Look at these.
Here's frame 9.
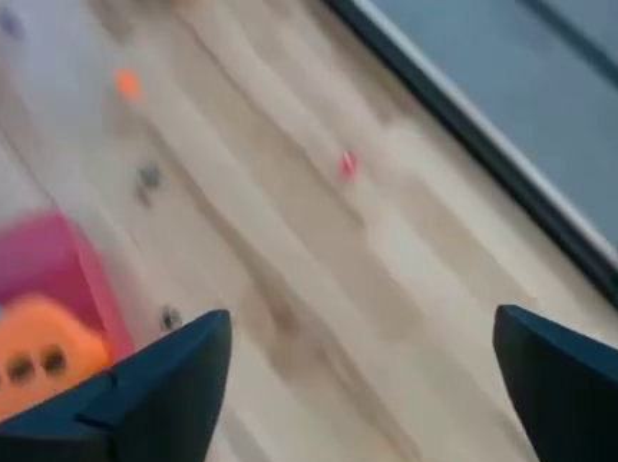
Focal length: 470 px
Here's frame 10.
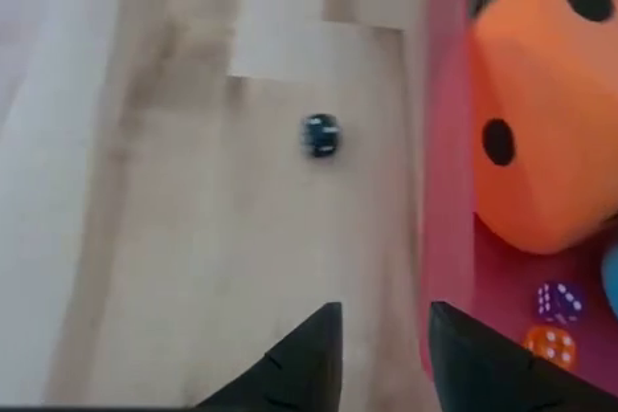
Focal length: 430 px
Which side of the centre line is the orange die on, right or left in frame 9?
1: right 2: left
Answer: 2
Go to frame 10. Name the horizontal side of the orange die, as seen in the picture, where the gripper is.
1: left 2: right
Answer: 1
